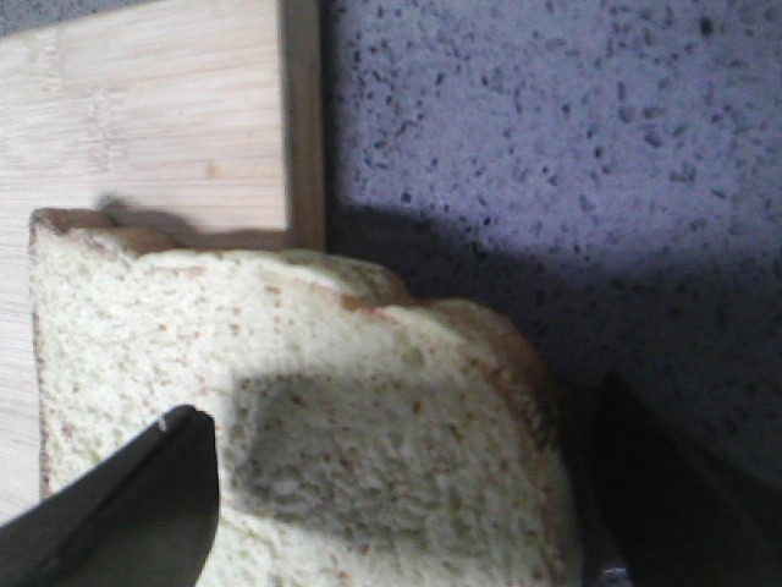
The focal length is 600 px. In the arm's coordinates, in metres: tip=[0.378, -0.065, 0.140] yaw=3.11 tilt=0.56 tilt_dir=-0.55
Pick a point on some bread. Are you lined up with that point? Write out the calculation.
Bread: pixel (389, 451)
Going straight down, the gripper lands at: (402, 444)
Offset right in the image ≈ -0.002 m
Offset up in the image ≈ 0.000 m
Image right, in the arm's axes = (cos(yaw), sin(yaw)) = (cos(3.11), sin(3.11)) = (-1.000, 0.032)
Image up, in the arm's axes = (-sin(yaw), cos(yaw)) = (-0.032, -1.000)
Move = offset right * image right + offset up * image up = -0.002 * (-1.000, 0.032) + 0.000 * (-0.032, -1.000) = (0.002, 0.000) m
New position = tip + move = (0.378, -0.065) + (0.002, 0.000) = (0.380, -0.065) m
Length of the move = sqrt(0.002^2 + 0.000^2) = 0.002 m
Lined up (within 0.02 m)? 0.002 < 0.02, so yes
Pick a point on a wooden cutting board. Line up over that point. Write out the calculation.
Wooden cutting board: pixel (169, 113)
Going straight down, the gripper lands at: (402, 444)
Offset right in the image ≈ -0.071 m
Offset up in the image ≈ 0.073 m
Image right, in the arm's axes = (cos(yaw), sin(yaw)) = (cos(3.11), sin(3.11)) = (-1.000, 0.032)
Image up, in the arm's axes = (-sin(yaw), cos(yaw)) = (-0.032, -1.000)
Move = offset right * image right + offset up * image up = -0.071 * (-1.000, 0.032) + 0.073 * (-0.032, -1.000) = (0.069, -0.075) m
New position = tip + move = (0.378, -0.065) + (0.069, -0.075) = (0.447, -0.140) m
Length of the move = sqrt(0.069^2 + (-0.075)^2) = 0.102 m
Lined up already (within 0.02 m)? 0.102 >= 0.02, so no
